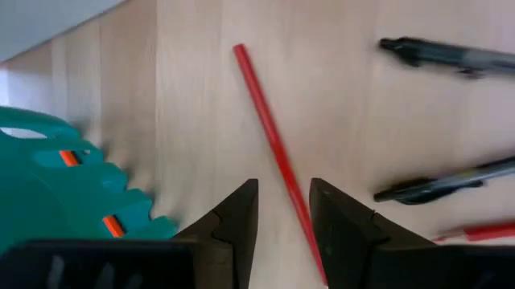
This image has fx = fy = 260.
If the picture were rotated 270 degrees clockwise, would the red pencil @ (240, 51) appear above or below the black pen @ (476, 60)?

Below

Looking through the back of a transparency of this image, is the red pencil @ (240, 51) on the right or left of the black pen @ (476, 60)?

Right

